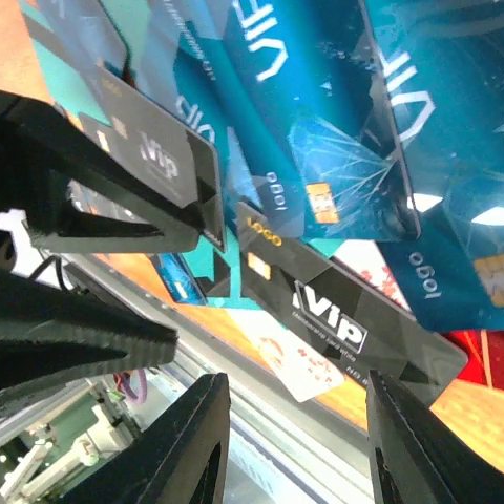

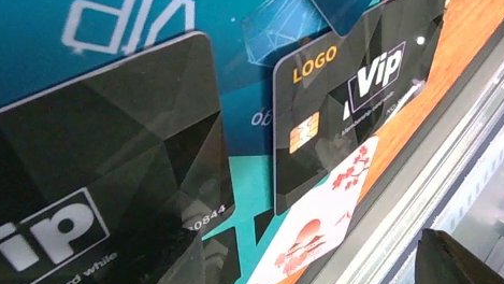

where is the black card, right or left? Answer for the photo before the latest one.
right

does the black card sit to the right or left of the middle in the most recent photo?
left

